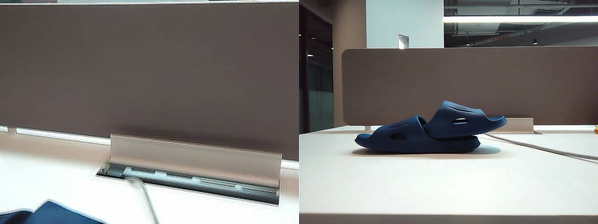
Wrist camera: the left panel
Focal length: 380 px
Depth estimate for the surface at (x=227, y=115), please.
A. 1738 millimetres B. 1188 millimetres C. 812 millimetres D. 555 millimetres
C. 812 millimetres
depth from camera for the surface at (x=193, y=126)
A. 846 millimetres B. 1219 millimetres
A. 846 millimetres
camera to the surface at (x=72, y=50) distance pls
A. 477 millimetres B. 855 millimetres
B. 855 millimetres
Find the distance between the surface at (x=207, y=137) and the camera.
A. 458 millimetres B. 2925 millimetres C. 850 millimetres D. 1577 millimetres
C. 850 millimetres
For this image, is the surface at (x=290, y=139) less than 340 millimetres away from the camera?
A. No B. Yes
A. No
